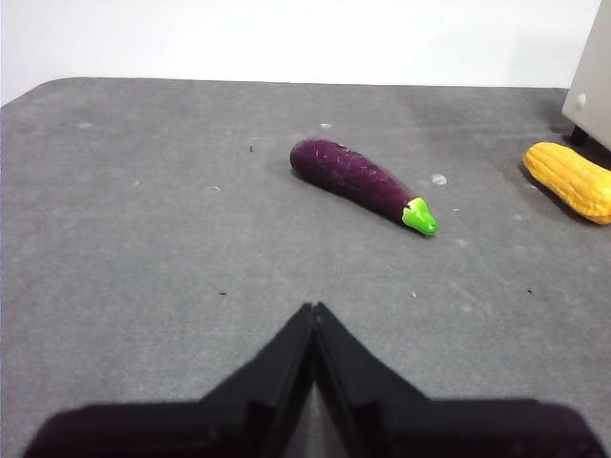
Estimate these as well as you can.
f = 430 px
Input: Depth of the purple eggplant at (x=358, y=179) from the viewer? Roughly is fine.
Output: About 39 cm from the camera.
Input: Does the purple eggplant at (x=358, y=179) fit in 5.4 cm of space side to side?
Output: yes
